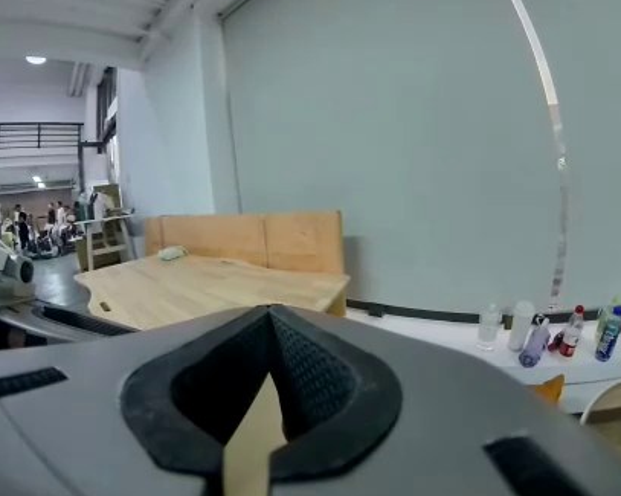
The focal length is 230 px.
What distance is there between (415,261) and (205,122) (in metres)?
1.49

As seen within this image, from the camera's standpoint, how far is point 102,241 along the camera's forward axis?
2.08 metres

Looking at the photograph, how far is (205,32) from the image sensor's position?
1.11 metres

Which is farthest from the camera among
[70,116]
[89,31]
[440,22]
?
[70,116]

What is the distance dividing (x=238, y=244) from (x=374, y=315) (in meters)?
0.85

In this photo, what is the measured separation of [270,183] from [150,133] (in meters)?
1.52

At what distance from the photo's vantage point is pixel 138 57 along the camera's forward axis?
1.48 m

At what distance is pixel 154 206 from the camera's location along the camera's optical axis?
1930 mm

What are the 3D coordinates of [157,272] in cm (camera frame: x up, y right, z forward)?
(-17.1, -83.2, 112.7)

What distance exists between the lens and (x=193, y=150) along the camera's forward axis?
1394 millimetres

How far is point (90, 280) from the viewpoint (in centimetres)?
95.6

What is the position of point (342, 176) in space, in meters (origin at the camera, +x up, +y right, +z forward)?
(0.353, 0.168, 1.123)

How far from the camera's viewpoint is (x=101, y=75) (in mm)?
3506

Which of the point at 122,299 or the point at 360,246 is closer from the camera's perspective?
the point at 122,299

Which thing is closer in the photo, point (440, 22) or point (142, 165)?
point (440, 22)

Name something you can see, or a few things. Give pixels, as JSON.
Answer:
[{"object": "book", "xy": [247, 476]}]

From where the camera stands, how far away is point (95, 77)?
3458 millimetres

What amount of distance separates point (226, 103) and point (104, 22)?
1.69m
